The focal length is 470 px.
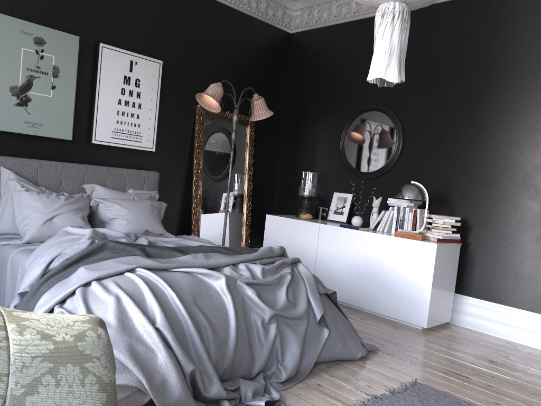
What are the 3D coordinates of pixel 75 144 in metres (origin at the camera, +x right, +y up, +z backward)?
(-2.04, 0.71, -4.90)

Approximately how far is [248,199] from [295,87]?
180 centimetres

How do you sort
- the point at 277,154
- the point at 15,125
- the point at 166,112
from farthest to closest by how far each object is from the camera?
the point at 277,154, the point at 166,112, the point at 15,125

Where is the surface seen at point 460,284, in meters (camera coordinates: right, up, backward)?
(2.04, -0.78, -5.03)

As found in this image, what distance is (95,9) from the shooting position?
16.0ft

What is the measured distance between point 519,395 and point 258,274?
2.02 metres

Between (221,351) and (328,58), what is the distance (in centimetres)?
477

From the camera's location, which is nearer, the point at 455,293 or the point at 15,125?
the point at 15,125

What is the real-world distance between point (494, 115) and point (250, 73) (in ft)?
10.5

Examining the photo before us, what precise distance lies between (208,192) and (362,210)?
1.98 meters

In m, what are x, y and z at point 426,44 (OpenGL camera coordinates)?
(1.80, 1.93, -5.39)

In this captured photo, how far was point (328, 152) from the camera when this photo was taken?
20.9 ft

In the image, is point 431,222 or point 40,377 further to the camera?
point 431,222

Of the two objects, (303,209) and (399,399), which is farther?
(303,209)

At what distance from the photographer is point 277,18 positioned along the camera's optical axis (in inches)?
260

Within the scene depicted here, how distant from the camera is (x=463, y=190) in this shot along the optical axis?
5042 millimetres

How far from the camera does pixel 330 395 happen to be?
3.00 metres

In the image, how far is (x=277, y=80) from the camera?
683 cm

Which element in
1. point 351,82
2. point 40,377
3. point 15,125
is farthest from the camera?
point 351,82

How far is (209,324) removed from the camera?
2.80m

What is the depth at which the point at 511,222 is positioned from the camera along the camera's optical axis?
469 centimetres

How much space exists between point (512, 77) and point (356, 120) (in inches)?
73.4

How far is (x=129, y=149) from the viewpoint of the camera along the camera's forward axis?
17.5 feet
